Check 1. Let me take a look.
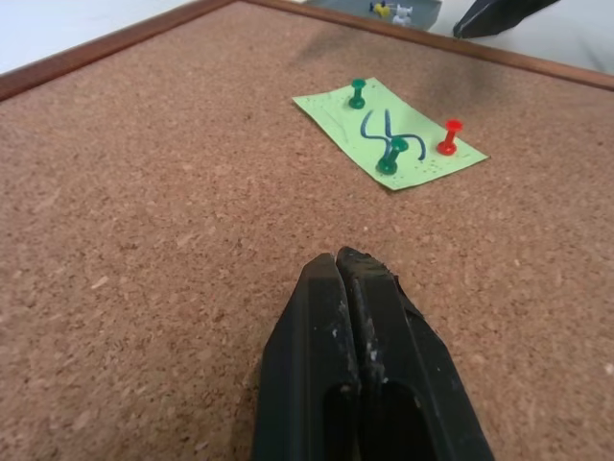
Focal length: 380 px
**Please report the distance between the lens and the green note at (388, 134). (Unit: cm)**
approximately 16.1 centimeters

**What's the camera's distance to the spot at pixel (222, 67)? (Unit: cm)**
approximately 19.6 centimeters

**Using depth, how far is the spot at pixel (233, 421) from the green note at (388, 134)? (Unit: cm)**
approximately 12.6 centimeters

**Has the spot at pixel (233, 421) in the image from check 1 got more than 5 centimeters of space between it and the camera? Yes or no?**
yes

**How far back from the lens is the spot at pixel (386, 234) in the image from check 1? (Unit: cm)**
approximately 12.1 centimeters

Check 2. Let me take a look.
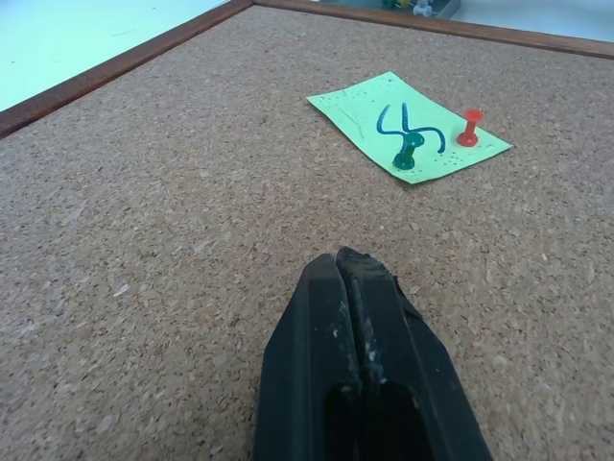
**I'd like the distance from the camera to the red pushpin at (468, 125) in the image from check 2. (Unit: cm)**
approximately 14.6 centimeters

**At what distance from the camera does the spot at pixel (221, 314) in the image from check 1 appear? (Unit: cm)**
approximately 9.8 centimeters

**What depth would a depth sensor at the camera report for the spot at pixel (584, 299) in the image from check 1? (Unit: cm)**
approximately 10.9 centimeters

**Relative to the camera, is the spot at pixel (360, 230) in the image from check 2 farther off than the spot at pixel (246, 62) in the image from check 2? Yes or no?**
no

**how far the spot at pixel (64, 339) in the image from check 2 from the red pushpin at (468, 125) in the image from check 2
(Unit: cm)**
approximately 15.1 centimeters

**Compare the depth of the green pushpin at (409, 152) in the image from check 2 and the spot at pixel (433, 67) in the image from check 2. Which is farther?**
the spot at pixel (433, 67) in the image from check 2

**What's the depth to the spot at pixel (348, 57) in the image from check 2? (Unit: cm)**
approximately 20.9 centimeters

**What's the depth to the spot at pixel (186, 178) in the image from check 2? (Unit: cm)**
approximately 13.9 centimeters

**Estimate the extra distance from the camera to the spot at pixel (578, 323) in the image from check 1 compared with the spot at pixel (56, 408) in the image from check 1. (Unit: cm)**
approximately 2.3 centimeters

